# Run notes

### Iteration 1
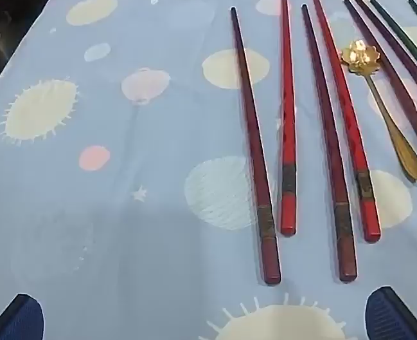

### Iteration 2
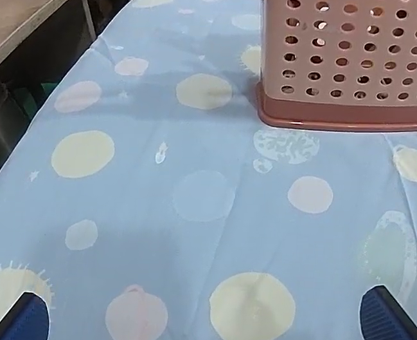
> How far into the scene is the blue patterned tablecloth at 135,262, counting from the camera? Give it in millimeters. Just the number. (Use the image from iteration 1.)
188
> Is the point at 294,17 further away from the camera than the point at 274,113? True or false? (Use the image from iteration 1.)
True.
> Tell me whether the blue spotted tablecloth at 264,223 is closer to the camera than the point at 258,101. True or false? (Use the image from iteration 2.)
True.
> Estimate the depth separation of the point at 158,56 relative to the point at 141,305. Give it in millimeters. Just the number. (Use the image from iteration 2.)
184
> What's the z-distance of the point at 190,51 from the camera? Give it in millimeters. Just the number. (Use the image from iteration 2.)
398
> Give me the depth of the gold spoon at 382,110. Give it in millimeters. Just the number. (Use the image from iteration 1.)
229
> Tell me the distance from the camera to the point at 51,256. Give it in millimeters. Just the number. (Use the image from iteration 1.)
195
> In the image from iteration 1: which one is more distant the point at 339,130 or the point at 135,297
point at 339,130
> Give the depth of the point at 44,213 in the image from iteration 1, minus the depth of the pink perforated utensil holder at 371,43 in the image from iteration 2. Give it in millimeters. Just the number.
-37
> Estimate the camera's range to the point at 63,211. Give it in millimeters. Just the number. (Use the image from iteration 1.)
213
